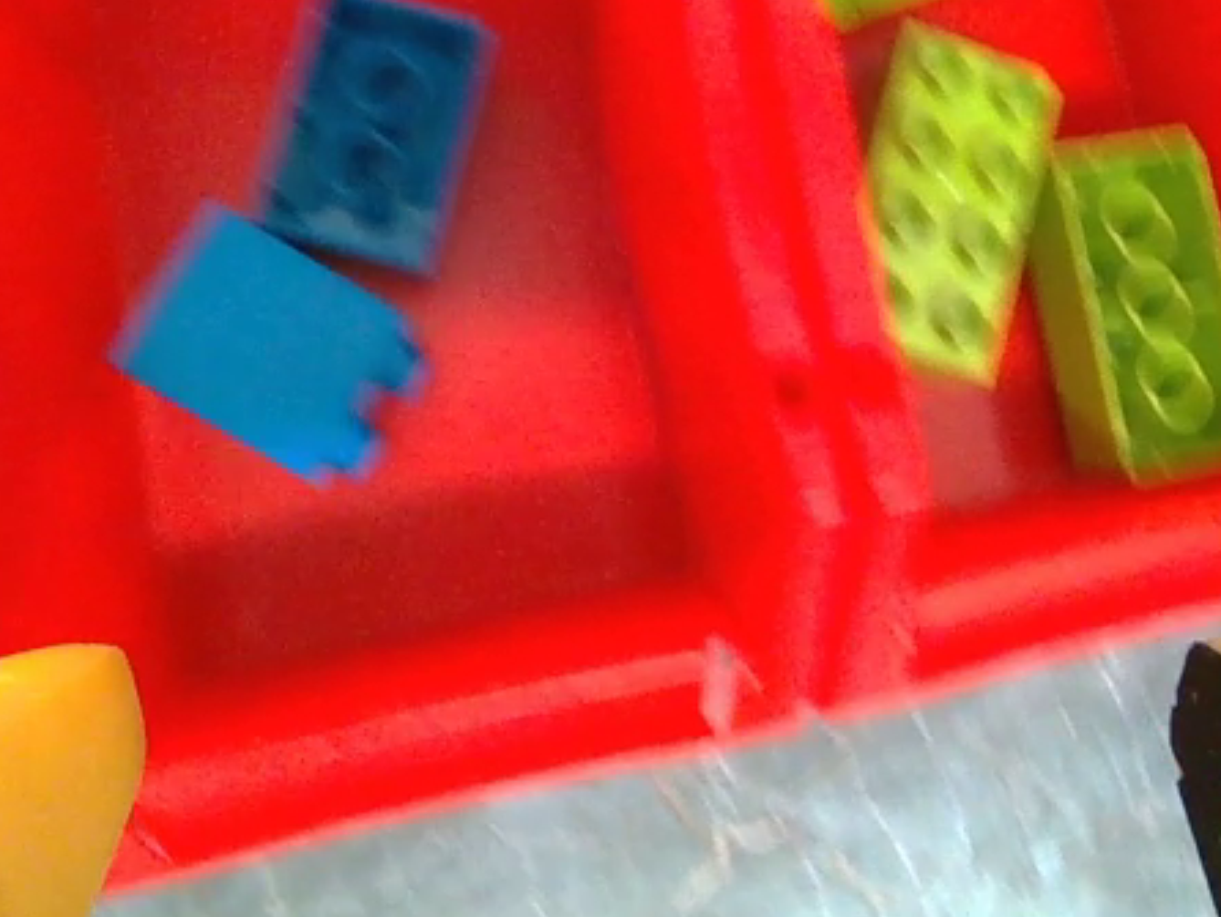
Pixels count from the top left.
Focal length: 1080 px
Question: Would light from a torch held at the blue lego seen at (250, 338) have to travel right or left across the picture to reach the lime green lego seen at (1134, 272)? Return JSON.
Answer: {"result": "right"}

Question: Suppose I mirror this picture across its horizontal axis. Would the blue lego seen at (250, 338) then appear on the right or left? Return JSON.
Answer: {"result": "left"}

